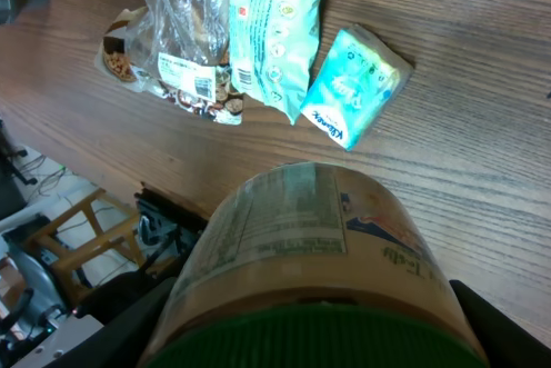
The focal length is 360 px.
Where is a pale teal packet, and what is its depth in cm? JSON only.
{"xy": [361, 79], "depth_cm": 23.8}
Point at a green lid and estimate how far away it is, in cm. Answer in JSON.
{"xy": [304, 335], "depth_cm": 5.4}
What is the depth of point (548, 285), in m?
0.270
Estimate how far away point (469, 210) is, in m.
0.274
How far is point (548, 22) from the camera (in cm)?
19.6
